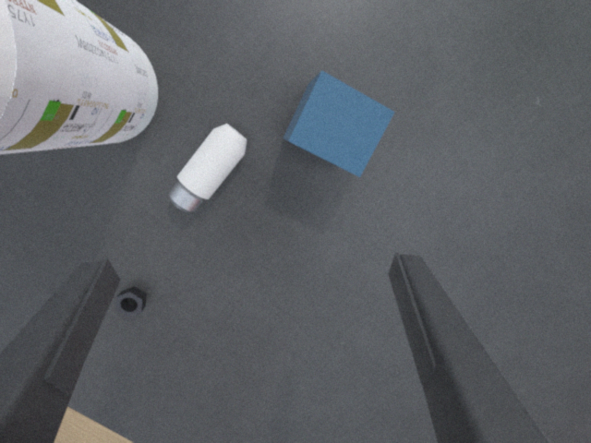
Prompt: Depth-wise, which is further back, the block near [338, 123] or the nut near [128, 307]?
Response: The nut is the more distant one.

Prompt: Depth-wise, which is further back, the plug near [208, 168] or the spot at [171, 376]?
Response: The spot at [171, 376] is the more distant one.

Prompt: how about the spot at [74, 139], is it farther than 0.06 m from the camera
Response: yes

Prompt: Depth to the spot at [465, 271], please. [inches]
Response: I'd say 9.3 in.

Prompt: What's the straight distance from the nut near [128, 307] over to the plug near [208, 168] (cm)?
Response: My estimate is 11.3 cm.

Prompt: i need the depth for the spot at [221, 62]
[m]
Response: Looks like 0.183 m.

